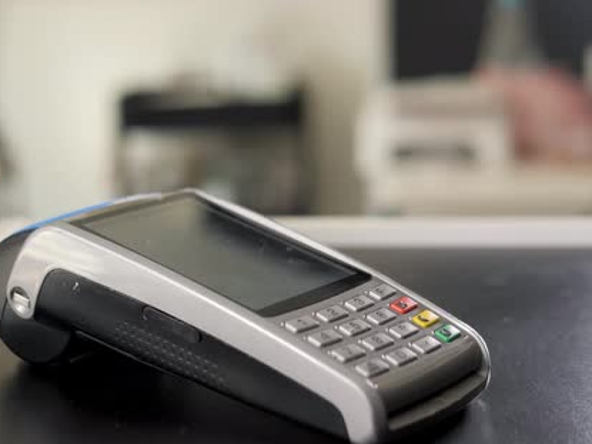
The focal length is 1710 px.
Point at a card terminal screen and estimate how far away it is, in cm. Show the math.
Position in the image: (226, 254)
Edges: (74, 223), (365, 280)
Size in the image = sqrt((365 - 74)**2 + (280 - 223)**2) = 297 px
Real size ~ 9.4 cm
Distance = focal length * real size / size in the image = 1710 * 9.4 / 297 = 54.1 cm
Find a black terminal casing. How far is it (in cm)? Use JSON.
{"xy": [139, 339], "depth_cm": 51.7}
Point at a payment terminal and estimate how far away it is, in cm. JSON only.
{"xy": [233, 314], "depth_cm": 49.6}
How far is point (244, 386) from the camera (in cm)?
49.9
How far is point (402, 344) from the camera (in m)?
0.501
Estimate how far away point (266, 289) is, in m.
0.519
